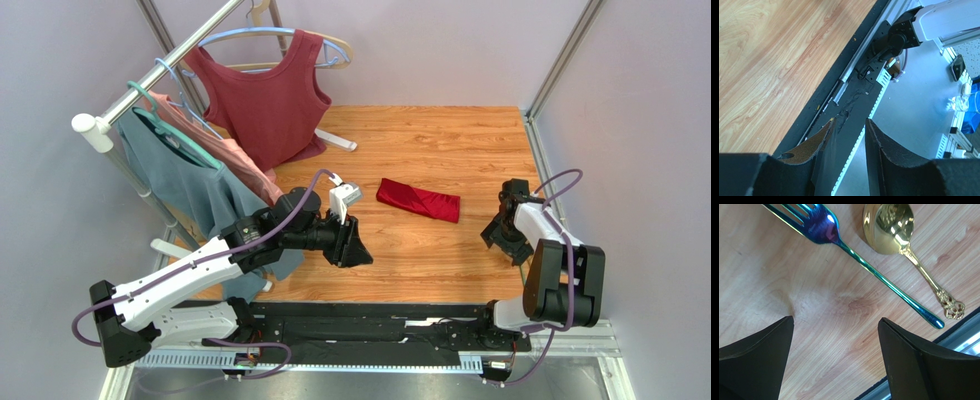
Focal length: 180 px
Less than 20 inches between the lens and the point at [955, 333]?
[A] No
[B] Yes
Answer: [B] Yes
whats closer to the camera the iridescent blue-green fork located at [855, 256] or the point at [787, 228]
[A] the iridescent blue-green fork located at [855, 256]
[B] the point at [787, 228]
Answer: [B] the point at [787, 228]
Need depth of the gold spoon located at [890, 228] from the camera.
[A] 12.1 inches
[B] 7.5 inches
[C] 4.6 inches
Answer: [C] 4.6 inches
